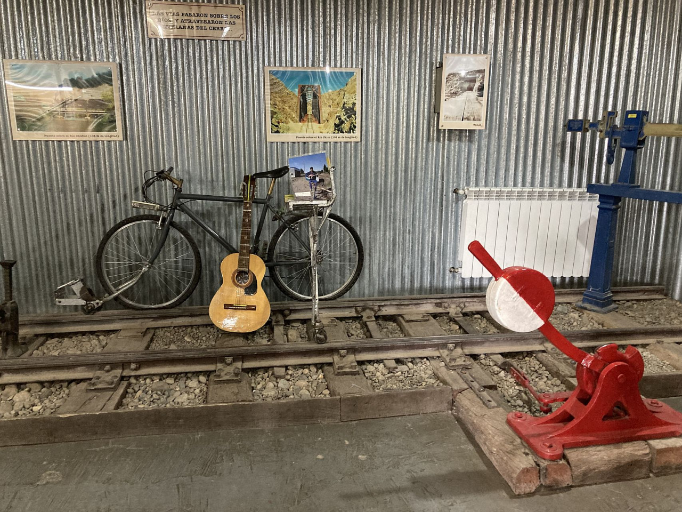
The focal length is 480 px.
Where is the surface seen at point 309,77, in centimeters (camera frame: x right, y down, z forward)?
(-31, -176, 475)

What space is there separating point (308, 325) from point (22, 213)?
3005mm

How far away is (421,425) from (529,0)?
14.2ft

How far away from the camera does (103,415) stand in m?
3.02

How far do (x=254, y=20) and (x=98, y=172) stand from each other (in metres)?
2.11

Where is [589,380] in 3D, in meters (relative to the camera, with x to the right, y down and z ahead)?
(1.36, 0.68, 2.64)

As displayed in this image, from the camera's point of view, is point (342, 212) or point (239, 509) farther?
point (342, 212)

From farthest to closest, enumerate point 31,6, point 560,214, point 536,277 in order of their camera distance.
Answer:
1. point 560,214
2. point 31,6
3. point 536,277

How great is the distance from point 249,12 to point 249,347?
313 centimetres

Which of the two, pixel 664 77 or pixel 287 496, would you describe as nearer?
pixel 287 496

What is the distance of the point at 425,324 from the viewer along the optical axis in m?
4.49

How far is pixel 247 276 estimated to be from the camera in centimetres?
404

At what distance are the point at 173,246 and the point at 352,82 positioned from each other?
247 centimetres

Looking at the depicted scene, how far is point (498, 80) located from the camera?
16.5ft

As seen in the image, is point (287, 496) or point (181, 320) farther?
point (181, 320)

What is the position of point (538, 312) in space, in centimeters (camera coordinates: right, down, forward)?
(99, 28, 242)

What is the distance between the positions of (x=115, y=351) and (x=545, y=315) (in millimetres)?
3243

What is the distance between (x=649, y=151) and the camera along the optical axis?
5.43 metres

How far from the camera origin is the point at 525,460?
2.61 metres

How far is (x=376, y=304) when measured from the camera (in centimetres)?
483

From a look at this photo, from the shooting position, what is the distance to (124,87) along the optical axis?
4.58 meters

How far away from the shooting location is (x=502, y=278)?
2373mm

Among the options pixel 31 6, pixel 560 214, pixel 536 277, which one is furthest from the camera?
pixel 560 214
